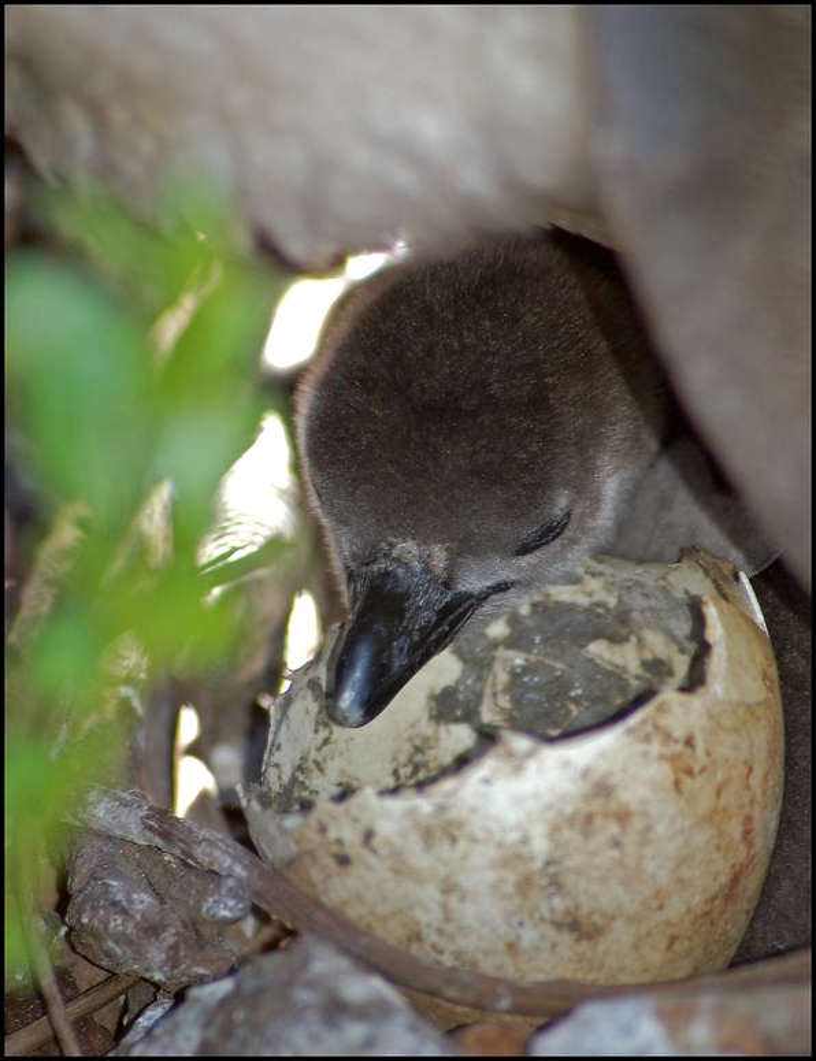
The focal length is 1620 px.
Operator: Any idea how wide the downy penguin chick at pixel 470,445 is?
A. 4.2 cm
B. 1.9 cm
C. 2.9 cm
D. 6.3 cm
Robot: D
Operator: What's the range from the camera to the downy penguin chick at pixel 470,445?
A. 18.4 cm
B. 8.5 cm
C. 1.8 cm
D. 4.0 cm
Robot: A
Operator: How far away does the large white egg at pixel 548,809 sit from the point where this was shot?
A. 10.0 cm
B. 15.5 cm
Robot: B
